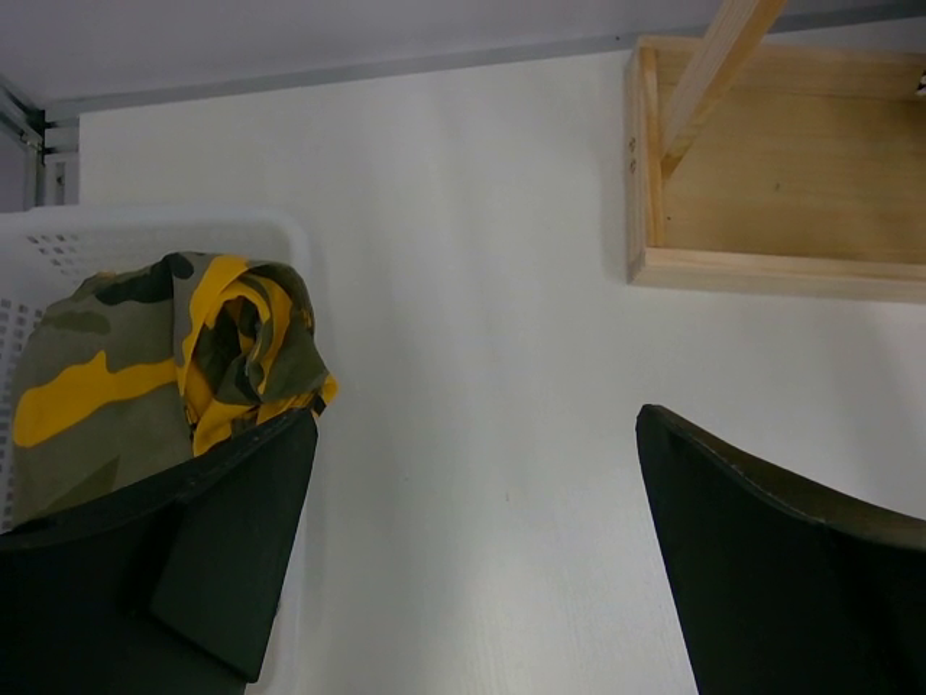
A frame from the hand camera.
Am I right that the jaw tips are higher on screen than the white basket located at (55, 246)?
no
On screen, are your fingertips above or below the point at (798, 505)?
above
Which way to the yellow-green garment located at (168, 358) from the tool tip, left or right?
left
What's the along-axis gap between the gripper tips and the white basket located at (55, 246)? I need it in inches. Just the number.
9.8
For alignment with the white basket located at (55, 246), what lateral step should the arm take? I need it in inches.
left: 12.6
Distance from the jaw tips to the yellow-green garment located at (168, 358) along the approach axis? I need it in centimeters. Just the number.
16.6
